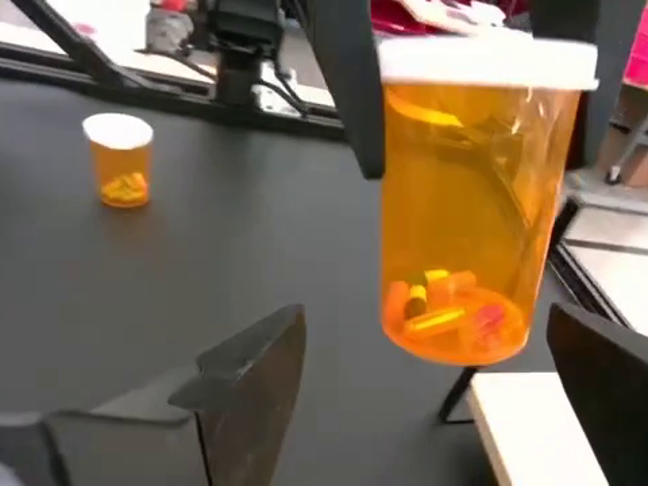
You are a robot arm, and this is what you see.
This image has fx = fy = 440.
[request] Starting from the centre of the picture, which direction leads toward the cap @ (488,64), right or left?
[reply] right
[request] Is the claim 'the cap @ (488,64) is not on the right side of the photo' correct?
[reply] no
